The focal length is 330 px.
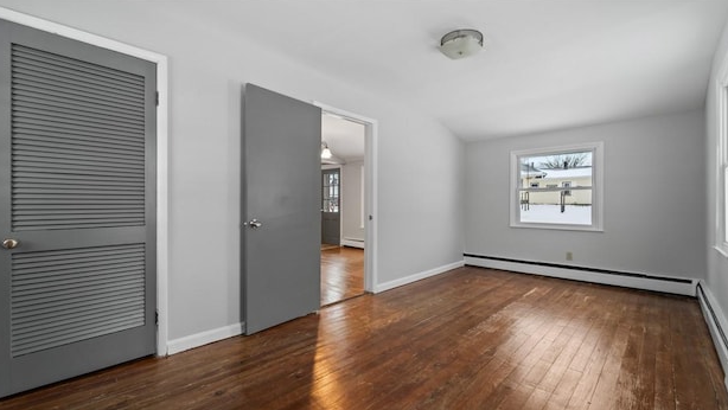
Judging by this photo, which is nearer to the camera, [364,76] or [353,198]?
[364,76]

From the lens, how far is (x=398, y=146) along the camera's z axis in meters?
4.42

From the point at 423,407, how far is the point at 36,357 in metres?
2.22

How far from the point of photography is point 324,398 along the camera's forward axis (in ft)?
6.09

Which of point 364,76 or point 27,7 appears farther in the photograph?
point 364,76

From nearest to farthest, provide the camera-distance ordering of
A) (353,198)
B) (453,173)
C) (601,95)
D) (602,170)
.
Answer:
(601,95)
(602,170)
(453,173)
(353,198)

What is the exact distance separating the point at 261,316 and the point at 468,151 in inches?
180

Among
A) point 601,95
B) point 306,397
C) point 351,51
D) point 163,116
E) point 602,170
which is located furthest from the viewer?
point 602,170

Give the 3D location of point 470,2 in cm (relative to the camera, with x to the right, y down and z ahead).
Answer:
(73, -139, 230)

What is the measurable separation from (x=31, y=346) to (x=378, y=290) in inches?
118

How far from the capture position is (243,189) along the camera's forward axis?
2.78m

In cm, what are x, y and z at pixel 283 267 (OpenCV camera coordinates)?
(-72, 56, 300)

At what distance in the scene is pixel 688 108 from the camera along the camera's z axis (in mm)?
3916

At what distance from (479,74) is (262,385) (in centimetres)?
341

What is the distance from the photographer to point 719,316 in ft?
8.56

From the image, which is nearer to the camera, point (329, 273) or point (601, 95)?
point (601, 95)

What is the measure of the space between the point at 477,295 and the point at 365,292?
1.33 meters

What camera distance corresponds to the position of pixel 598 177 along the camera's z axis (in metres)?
4.65

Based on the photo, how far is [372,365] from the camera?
2246 millimetres

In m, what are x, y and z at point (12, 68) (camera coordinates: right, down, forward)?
(-1.93, -0.75, 1.83)

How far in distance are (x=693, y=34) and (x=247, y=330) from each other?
13.9 feet

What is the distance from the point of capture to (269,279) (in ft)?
9.48

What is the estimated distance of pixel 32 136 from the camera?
6.22ft
